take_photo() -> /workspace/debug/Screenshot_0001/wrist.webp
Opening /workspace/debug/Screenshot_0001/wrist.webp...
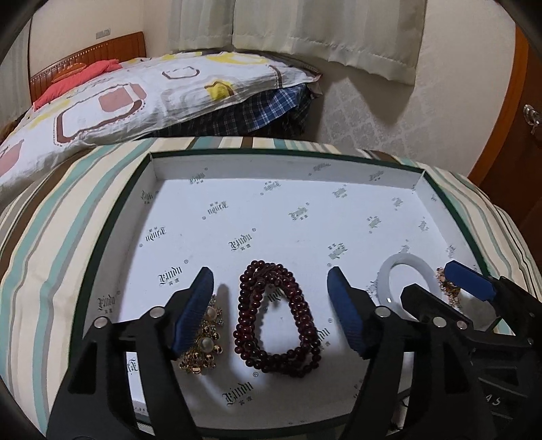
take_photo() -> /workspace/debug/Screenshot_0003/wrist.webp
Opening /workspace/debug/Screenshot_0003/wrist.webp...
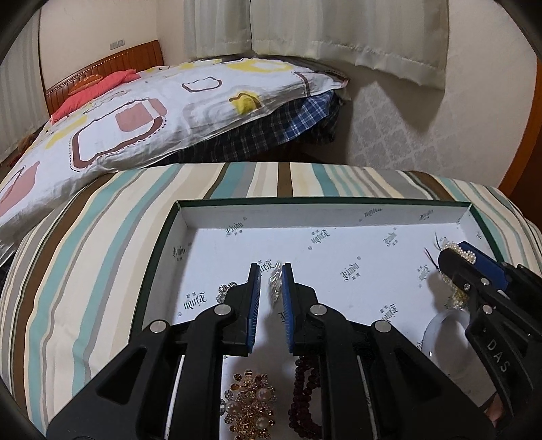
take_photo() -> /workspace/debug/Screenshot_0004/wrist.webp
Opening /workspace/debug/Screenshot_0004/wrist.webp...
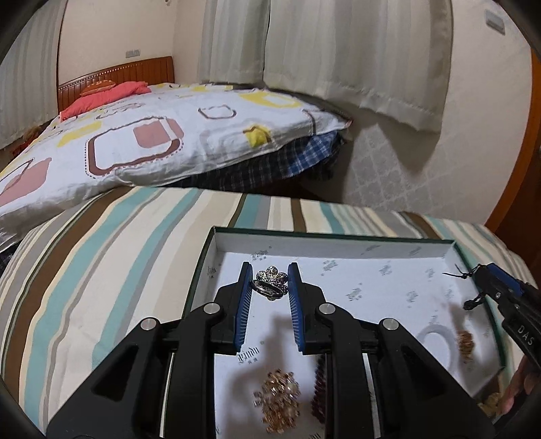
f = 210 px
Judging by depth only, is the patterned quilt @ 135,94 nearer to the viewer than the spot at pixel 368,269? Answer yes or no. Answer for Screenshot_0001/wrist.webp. No
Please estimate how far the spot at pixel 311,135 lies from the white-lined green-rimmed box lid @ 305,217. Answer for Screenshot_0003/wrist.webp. Approximately 79.5 centimetres.
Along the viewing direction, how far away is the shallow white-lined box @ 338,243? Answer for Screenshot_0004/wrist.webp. Maybe 21.5 centimetres.
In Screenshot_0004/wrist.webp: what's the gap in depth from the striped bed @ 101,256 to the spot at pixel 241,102 49.0 centimetres, approximately.
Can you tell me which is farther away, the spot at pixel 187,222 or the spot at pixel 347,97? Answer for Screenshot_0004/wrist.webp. The spot at pixel 347,97 sits farther back.
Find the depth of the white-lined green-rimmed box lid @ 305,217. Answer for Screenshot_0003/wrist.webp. 18.3 centimetres or so.
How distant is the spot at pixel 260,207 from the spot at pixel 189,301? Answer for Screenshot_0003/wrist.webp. roughly 9.6 centimetres
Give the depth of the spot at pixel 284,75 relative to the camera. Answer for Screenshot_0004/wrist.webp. About 82.5 centimetres from the camera.
